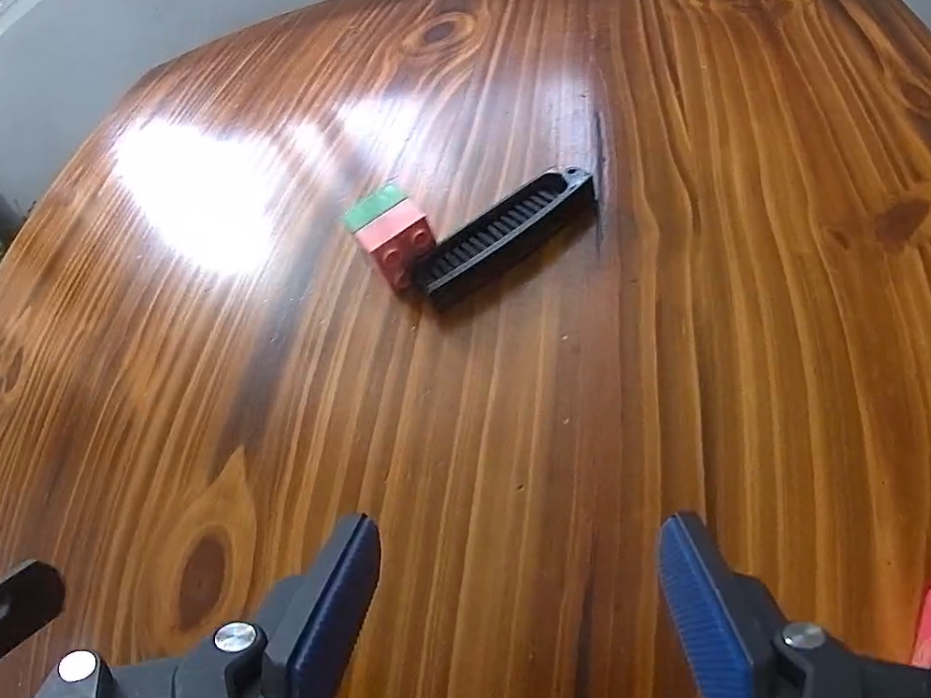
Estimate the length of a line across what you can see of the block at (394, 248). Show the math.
True size ≈ 3.0 cm
Edge pixels: (376, 263), (427, 223)
Size in the image = √((427 - 376)² + (263 - 223)²) = 65 px
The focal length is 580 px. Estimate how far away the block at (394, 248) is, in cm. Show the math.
Distance = focal length × true size / size in the image = 580 × 3.0 / 65 = 26.8 cm
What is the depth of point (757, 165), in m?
0.28
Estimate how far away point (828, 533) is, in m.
0.18
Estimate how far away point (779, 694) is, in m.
0.07
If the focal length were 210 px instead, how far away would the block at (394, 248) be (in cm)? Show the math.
Distance = focal length × true size / size in the image = 210 × 3.0 / 65 = 9.7 cm
